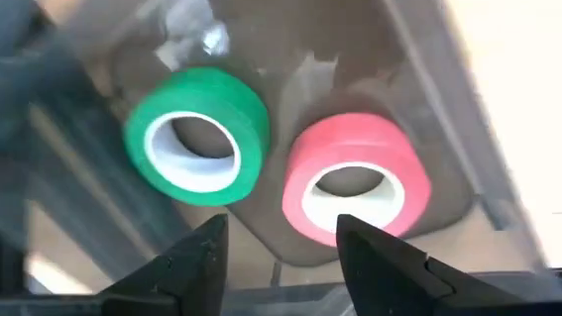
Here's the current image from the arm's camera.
What's the grasp width for the green tape roll at <201, 93>?
A: 29 millimeters
B: 58 millimeters
=> B
distance camera the pink tape roll at <355, 140>
A: 130 millimeters
B: 275 millimeters
=> A
What depth would a depth sensor at the camera report for the green tape roll at <201, 93>?
A: 128 millimeters
B: 65 millimeters
C: 486 millimeters
D: 249 millimeters
=> A
